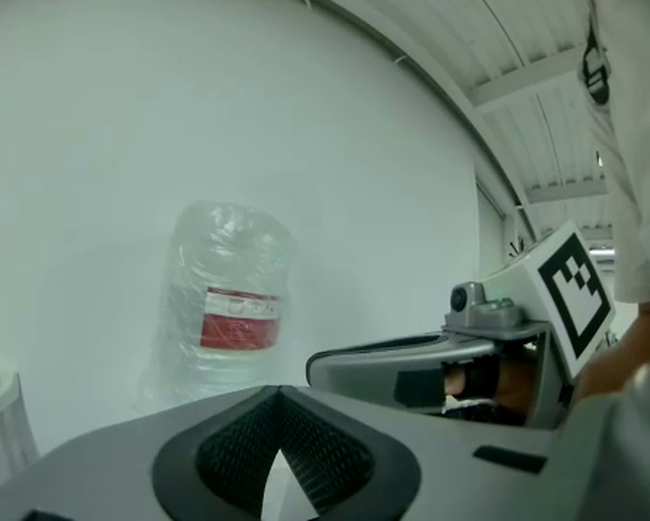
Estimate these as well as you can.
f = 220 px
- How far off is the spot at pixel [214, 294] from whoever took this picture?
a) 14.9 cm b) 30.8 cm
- b)
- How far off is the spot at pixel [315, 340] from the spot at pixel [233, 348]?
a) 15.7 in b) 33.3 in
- a)
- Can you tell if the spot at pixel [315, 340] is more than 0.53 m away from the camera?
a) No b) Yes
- b)
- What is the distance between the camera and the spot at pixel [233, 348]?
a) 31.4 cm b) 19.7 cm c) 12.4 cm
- a)
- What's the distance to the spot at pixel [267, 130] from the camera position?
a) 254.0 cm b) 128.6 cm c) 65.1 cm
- c)
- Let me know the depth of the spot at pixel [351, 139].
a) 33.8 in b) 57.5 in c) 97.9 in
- a)
